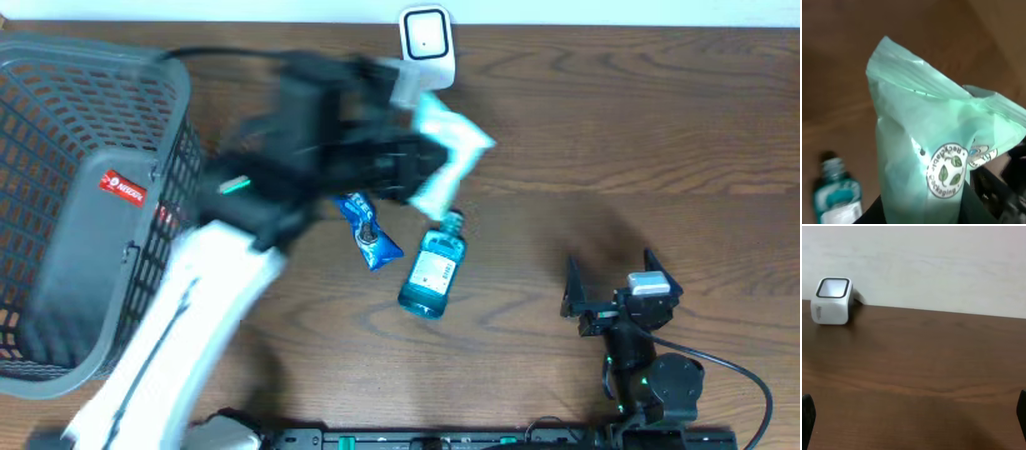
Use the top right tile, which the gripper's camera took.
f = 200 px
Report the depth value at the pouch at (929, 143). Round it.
0.08 metres.
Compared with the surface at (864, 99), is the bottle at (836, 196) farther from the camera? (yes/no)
No.
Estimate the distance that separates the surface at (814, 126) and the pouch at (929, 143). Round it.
0.36 metres.
